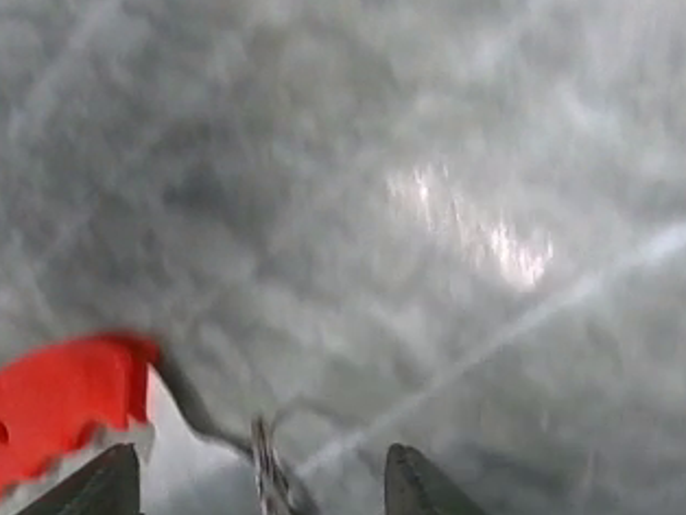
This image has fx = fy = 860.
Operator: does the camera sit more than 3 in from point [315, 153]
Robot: yep
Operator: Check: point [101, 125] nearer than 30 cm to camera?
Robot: yep
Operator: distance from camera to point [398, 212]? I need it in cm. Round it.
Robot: In this image, the depth of point [398, 212] is roughly 15 cm.
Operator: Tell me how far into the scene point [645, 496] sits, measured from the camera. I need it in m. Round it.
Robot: In this image, the depth of point [645, 496] is roughly 0.14 m.
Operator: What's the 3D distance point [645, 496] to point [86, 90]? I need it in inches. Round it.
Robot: The distance separating point [645, 496] and point [86, 90] is roughly 6 in.
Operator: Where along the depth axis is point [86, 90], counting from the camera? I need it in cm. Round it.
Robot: Along the camera's viewing axis, point [86, 90] is 19 cm out.
